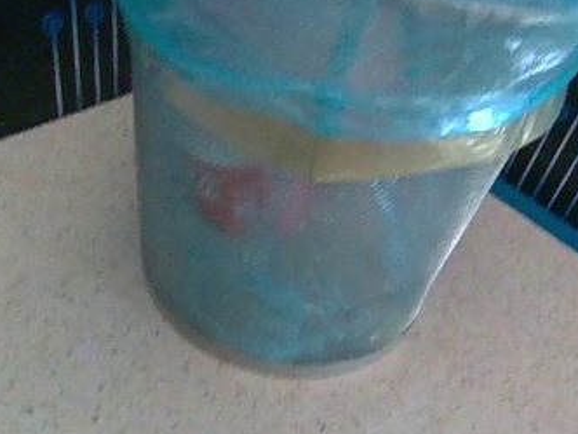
At what distance from the camera does the bin at column 349, row 112 appear, in inches? Format: JSON
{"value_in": 11.1}
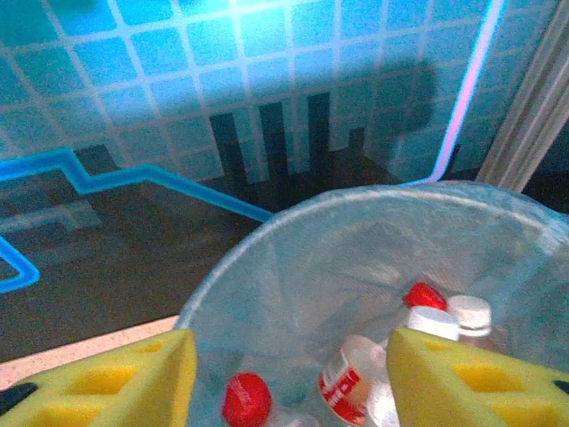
At what distance from the camera does the bin at column 356, row 240 appear, in inches? Format: JSON
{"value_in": 10.4}
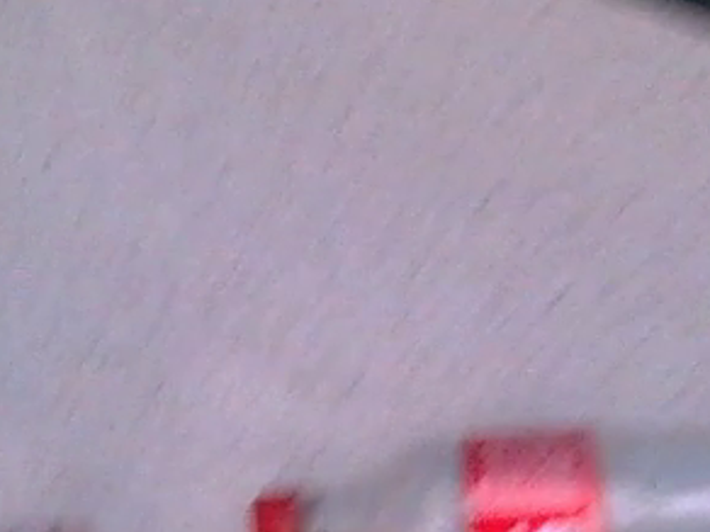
At what distance from the camera does the red-label bottle at column 575, row 513 appear, in inches? Format: JSON
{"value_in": 12.8}
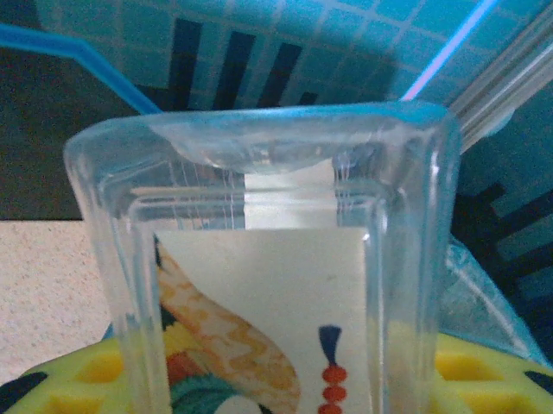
At what distance from the camera does the spot at pixel column 41, row 152 appear, in inches? Format: JSON
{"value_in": 13.0}
